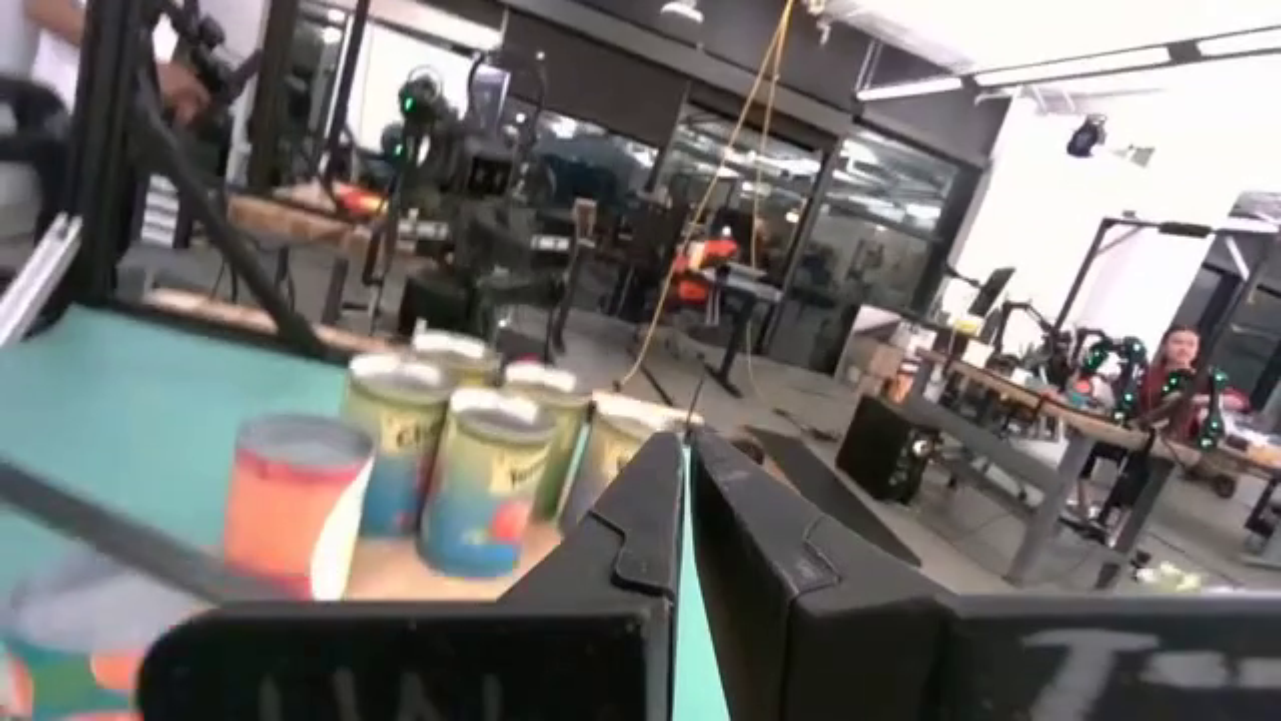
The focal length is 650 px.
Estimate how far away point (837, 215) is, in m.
5.157
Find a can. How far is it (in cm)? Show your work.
Pixel: (491, 459)
Edges: (463, 575), (507, 392)
Size in the image = √((507 - 463)² + (575 - 392)²) = 188 px
Actual size ≈ 11.2 cm
Depth = focal length · actual size / size in the image = 650 · 11.2 / 188 = 38.7 cm
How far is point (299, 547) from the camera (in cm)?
29.1
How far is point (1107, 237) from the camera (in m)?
3.651
